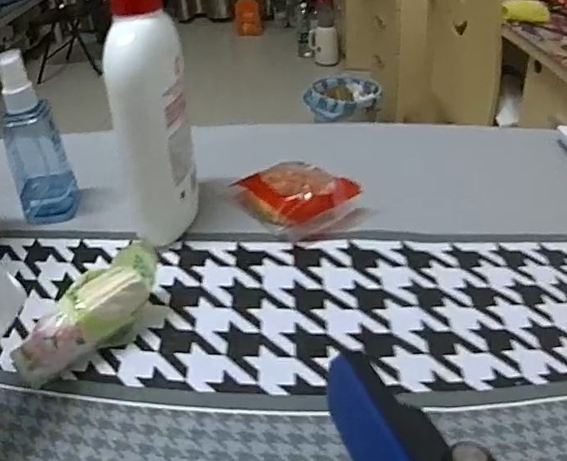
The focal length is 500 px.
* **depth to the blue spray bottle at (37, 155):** 31.3 centimetres
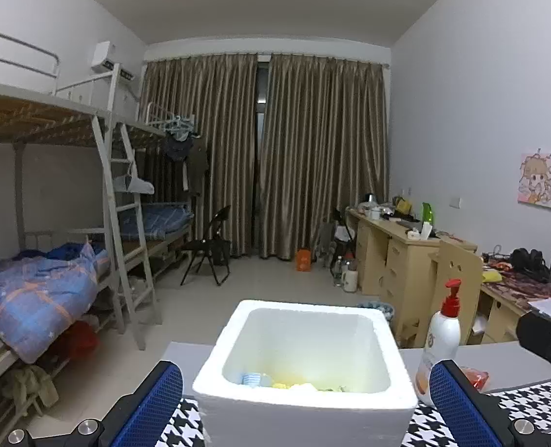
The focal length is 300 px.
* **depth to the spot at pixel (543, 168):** 113.1 centimetres
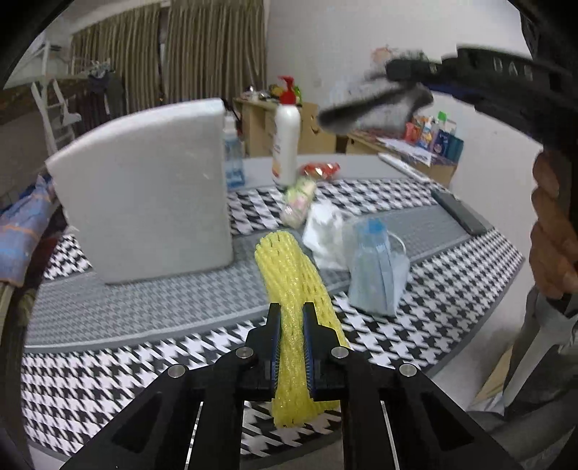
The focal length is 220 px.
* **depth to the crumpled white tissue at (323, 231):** 27.0 centimetres
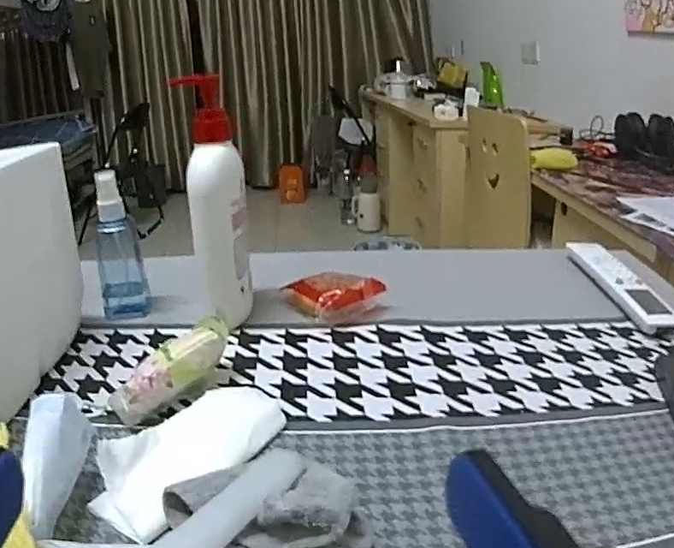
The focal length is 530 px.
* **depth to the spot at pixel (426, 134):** 195.7 centimetres
